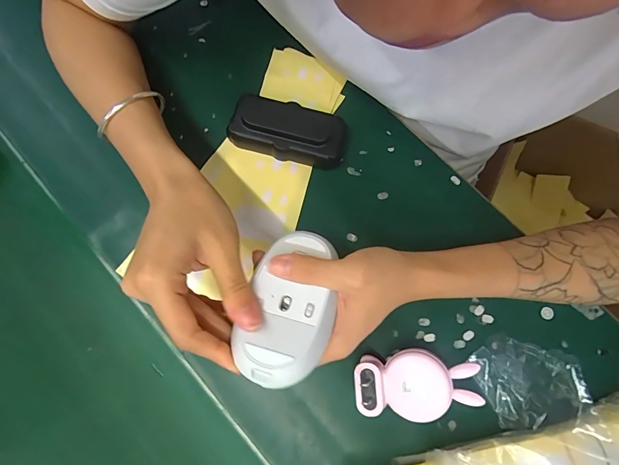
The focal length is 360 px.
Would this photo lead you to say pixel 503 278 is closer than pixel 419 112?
Yes

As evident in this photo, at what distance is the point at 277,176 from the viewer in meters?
0.344

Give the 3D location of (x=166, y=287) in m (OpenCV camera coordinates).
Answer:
(-0.079, 0.030, 0.201)

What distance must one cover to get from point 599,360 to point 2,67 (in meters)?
0.653

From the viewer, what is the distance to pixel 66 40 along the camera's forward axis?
289 mm

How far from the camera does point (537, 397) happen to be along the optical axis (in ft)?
0.924

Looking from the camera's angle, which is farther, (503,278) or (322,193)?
(322,193)

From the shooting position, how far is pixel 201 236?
0.220m

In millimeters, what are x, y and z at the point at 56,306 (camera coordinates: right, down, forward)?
(-359, 105, 518)

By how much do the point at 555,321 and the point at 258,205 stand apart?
280mm

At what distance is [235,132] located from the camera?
1.095 ft

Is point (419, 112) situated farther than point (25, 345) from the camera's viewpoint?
No

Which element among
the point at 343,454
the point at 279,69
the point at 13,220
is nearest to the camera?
the point at 343,454

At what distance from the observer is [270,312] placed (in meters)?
0.227

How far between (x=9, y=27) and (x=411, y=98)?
0.536 m

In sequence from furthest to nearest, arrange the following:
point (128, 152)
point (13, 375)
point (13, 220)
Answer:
point (13, 375)
point (13, 220)
point (128, 152)

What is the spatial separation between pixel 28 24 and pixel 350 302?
620mm

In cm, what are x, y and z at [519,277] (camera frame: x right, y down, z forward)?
(15.4, 3.3, 26.6)

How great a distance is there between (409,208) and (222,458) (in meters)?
0.270

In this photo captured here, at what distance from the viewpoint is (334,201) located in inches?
13.49

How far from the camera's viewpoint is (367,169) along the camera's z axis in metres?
0.347

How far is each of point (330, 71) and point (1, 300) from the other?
49.5 centimetres

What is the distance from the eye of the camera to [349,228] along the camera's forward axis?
33.6 cm
